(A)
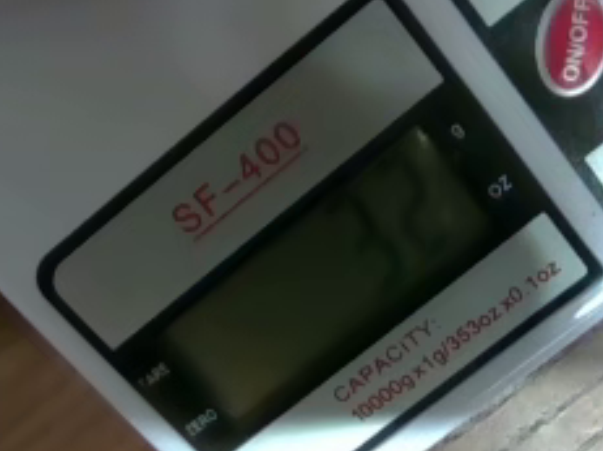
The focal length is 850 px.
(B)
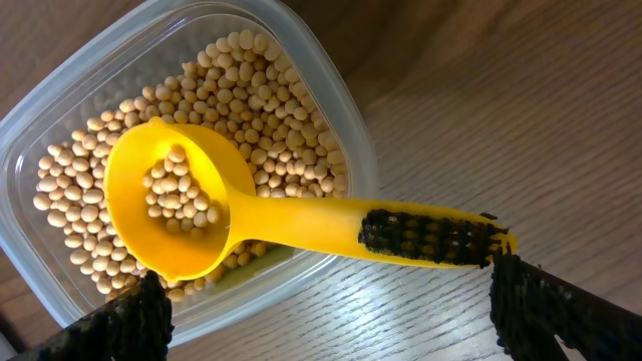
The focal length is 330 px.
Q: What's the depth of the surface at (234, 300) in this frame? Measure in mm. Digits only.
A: 137
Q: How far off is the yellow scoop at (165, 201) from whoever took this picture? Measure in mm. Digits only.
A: 157
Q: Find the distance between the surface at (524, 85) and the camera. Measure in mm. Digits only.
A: 163
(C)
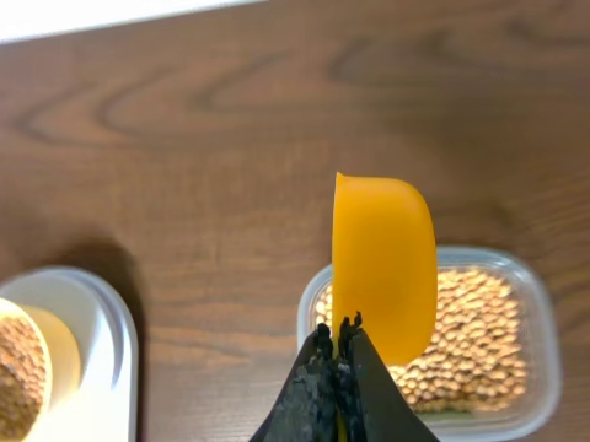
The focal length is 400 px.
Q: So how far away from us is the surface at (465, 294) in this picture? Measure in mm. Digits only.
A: 272
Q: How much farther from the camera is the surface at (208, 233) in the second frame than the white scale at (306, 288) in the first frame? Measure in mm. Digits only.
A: 21
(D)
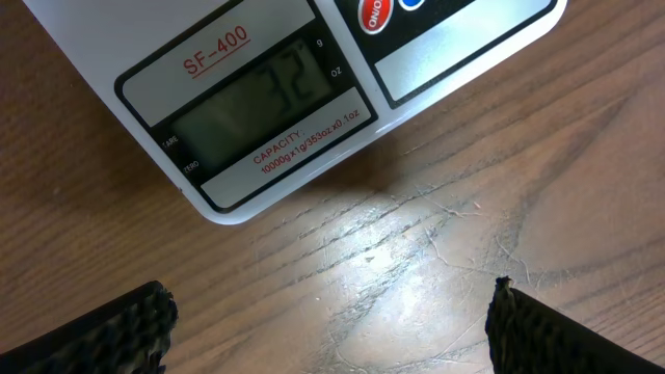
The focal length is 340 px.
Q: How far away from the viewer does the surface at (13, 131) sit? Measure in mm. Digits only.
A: 127
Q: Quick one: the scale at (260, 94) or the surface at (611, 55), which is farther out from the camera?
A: surface at (611, 55)
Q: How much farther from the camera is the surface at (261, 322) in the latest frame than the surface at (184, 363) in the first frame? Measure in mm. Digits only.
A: 22
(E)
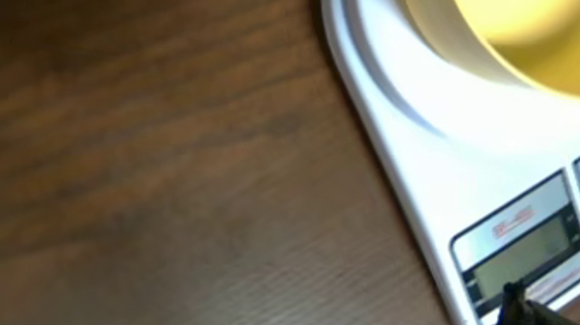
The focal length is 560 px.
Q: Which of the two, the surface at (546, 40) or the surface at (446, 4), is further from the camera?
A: surface at (546, 40)
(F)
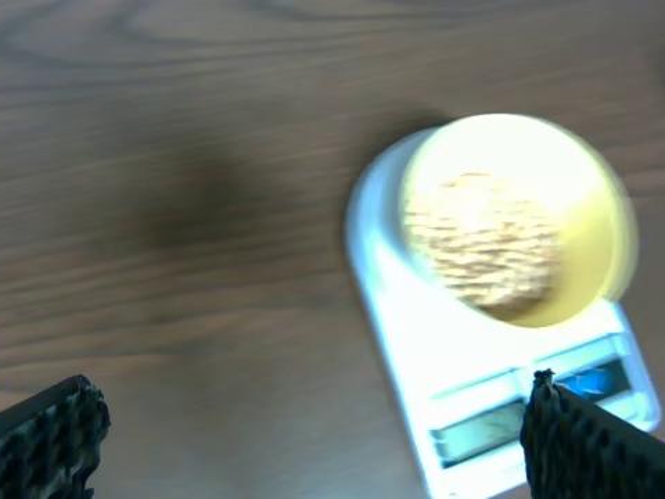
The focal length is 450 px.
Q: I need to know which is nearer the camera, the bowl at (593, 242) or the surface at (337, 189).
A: bowl at (593, 242)
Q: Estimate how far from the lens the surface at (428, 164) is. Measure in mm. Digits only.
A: 249
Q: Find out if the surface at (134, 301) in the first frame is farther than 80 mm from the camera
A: yep
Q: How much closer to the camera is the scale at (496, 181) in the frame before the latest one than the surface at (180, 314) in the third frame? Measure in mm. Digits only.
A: 106
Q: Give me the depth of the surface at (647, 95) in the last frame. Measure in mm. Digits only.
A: 388
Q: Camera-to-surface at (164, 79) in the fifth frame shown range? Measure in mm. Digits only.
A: 234
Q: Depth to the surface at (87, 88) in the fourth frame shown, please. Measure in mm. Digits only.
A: 125
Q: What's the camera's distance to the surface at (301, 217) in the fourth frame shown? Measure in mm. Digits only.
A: 144
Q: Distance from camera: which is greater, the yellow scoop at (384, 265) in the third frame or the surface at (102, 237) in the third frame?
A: surface at (102, 237) in the third frame
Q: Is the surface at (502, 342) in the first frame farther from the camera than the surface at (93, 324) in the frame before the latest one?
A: nope
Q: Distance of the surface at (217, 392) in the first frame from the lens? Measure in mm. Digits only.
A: 134
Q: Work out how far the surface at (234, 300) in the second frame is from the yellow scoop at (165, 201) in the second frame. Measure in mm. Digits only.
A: 60
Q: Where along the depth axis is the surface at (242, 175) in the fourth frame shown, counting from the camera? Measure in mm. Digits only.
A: 121
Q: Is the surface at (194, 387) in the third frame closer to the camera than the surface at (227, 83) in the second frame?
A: nope
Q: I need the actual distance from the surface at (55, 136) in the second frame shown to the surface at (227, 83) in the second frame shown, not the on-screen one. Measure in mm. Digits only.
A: 82
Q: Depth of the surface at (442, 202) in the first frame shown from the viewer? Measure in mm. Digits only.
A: 127
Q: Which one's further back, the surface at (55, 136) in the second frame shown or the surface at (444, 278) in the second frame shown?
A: surface at (444, 278) in the second frame shown
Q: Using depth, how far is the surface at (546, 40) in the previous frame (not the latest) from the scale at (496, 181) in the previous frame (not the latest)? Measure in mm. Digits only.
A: 63
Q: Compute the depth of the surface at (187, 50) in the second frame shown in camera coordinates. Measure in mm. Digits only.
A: 135
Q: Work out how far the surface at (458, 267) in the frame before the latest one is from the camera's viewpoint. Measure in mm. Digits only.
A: 255
